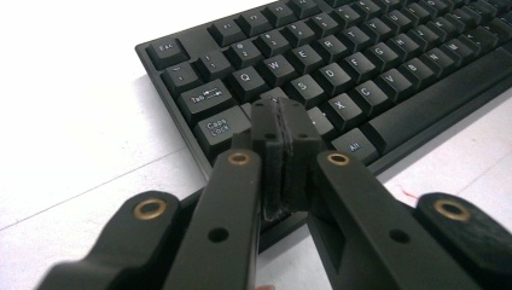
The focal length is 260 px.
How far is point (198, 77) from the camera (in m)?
0.14
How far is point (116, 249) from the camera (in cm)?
4.7
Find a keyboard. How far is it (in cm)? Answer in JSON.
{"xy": [390, 65], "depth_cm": 15.1}
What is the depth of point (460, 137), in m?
0.15
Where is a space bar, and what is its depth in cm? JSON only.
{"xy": [395, 126], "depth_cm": 12.8}
